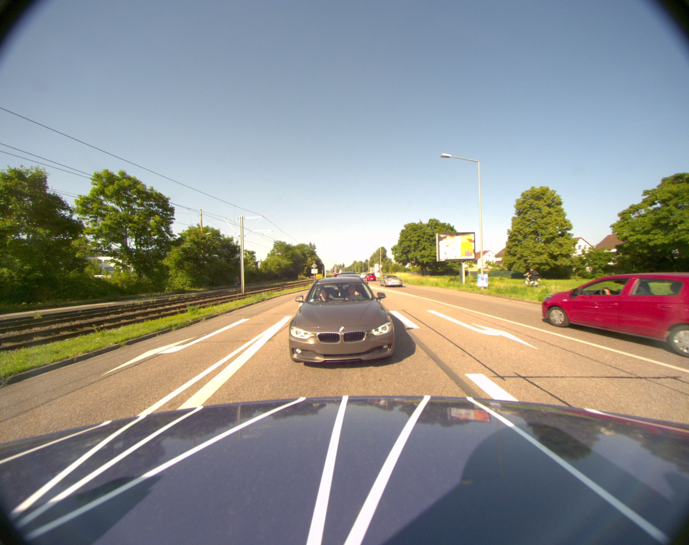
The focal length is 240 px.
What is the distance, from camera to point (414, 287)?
2461cm

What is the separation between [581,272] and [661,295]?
46.2m

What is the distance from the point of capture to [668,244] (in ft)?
72.5

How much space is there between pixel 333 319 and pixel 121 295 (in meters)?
26.7

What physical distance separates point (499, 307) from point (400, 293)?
24.4 feet

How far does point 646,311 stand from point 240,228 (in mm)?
24518

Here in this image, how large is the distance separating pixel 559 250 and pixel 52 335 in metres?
49.5

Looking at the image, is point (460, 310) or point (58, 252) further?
point (58, 252)

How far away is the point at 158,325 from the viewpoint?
27.7 ft

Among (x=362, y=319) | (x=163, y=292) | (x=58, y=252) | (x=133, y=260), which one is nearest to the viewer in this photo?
(x=362, y=319)

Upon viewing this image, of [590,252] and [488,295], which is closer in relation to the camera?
[488,295]

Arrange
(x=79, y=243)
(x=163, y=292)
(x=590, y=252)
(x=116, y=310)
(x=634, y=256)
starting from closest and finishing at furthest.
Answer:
1. (x=116, y=310)
2. (x=79, y=243)
3. (x=163, y=292)
4. (x=634, y=256)
5. (x=590, y=252)

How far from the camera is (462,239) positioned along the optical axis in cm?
2403

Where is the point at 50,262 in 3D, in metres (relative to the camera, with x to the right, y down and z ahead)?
(-20.70, -0.90, 16.98)

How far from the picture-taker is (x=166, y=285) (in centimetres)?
2660

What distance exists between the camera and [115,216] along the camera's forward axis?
20.9 meters

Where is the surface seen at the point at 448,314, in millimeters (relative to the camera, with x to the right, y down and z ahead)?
(4005, 1517, 9423)

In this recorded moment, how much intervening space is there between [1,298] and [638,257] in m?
59.0

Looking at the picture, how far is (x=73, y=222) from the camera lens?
676 inches

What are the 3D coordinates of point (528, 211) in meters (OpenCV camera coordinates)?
(29.09, -10.13, 38.49)

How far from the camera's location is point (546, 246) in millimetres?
36415

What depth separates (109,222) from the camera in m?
20.3

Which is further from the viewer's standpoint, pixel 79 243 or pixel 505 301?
pixel 79 243
